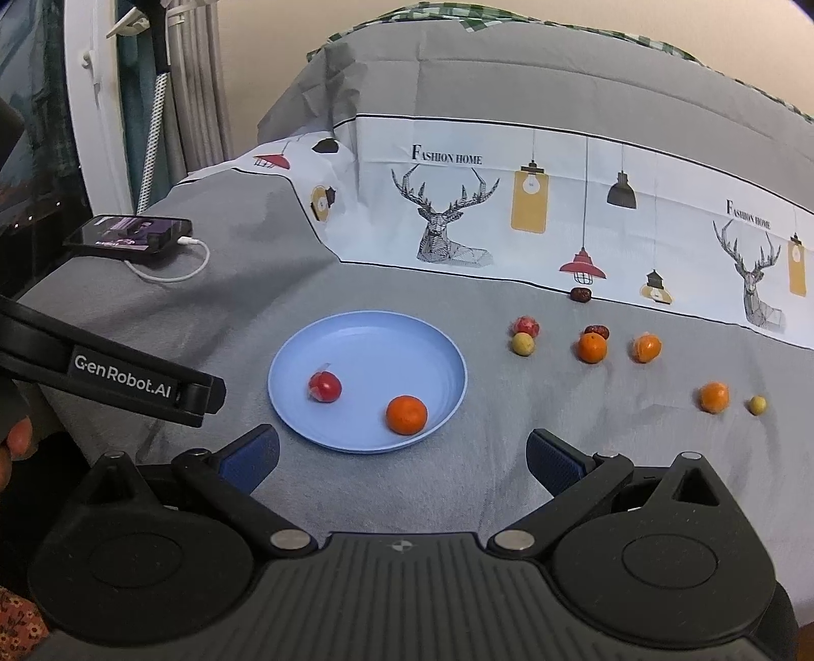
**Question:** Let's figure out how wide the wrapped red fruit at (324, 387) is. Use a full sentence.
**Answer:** The real-world width of the wrapped red fruit at (324, 387) is close to 33 mm.

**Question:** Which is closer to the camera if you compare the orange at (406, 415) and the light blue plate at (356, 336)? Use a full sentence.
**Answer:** The orange at (406, 415) and the light blue plate at (356, 336) differ in depth, and the closer of them is the orange.

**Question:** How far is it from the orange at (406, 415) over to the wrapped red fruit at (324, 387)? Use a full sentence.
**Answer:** Going straight from the orange at (406, 415) to the wrapped red fruit at (324, 387) covers 84 mm.

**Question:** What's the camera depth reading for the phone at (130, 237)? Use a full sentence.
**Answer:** From the look of it, the phone at (130, 237) is 311 mm from the camera.

